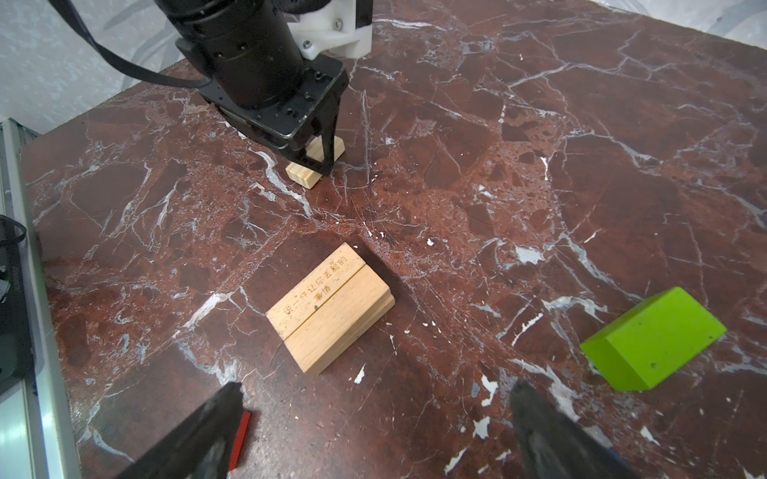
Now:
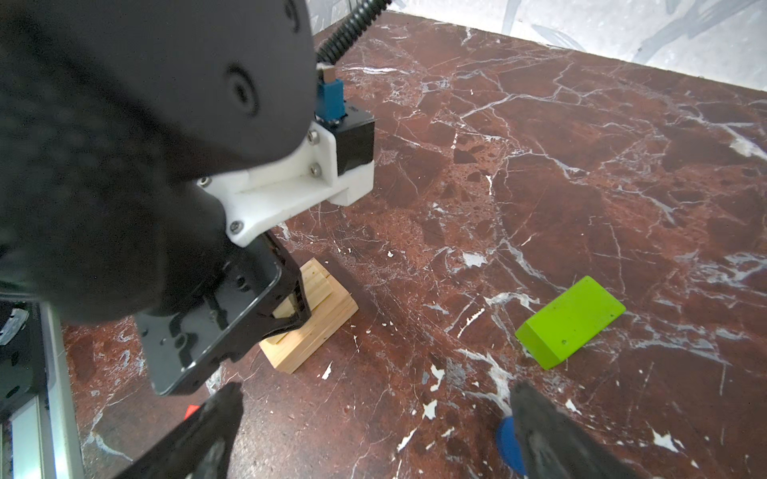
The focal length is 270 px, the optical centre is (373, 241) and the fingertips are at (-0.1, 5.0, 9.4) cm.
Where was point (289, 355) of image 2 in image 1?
[316, 353]
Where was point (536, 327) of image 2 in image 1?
[619, 344]
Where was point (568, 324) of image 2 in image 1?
[659, 344]
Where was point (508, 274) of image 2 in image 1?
[570, 275]
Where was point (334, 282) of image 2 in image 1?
[368, 270]
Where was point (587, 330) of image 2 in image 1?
[681, 353]
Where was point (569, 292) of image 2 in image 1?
[654, 305]
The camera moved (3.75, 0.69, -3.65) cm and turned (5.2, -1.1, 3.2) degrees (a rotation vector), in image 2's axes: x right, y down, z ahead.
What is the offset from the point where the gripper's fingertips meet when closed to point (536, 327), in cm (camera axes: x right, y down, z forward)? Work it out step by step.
Match in image 1: (619, 344)
Lens distortion: small
Without the rotation = (619, 344) rotated by (-5.2, 1.1, -3.2) degrees = (645, 360)
Shift in x = 645 − 536 = 109 px
Pixels from centre = 645 − 373 = 272 px
Depth = (focal length × move right − pixels from centre × move ahead) ÷ shift = (270 × 3.75 − 272 × (-3.65)) ÷ 109 = (1012.5 − (-992.8)) ÷ 109 = 2005.3 ÷ 109 = 18.4 cm
Right of the camera ≈ 11.2 cm
Down from the camera ≈ 5.4 cm
From the fingertips = (right, down, depth) − fingertips = (11.2, 5.4, 18.4) − (-0.1, 5.0, 9.4) = (11.3, 0.4, 9.0) cm
Between the fingers? no
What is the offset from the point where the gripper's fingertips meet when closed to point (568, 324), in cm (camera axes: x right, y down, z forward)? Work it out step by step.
Match in image 1: (659, 344)
Lens distortion: small
Without the rotation = (659, 344) rotated by (-5.2, 1.1, -3.2) degrees = (688, 358)
Shift in x = 688 − 568 = 120 px
Pixels from centre = 688 − 373 = 315 px
Depth = (focal length × move right − pixels from centre × move ahead) ÷ shift = (270 × 3.75 − 315 × (-3.65)) ÷ 120 = (1012.5 − (-1149.75)) ÷ 120 = 2162.25 ÷ 120 = 18.0 cm
Right of the camera ≈ 13.1 cm
Down from the camera ≈ 5.2 cm
From the fingertips = (right, down, depth) − fingertips = (13.1, 5.2, 18.0) − (-0.1, 5.0, 9.4) = (13.2, 0.2, 8.6) cm
Between the fingers? no
